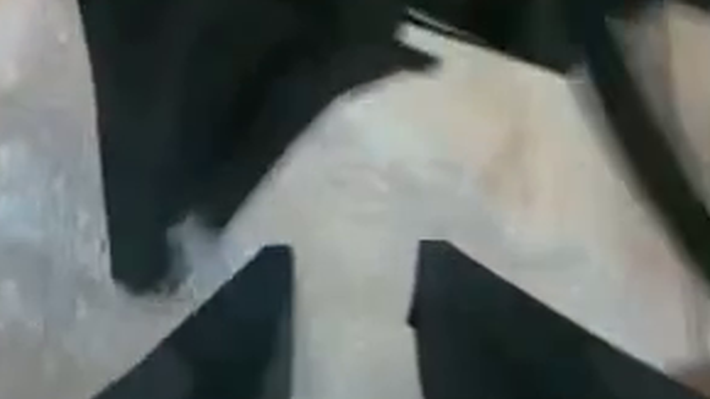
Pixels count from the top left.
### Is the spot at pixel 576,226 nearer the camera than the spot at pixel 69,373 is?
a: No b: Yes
a

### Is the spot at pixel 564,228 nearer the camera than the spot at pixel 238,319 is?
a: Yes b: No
b

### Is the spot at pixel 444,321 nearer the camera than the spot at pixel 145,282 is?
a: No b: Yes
b

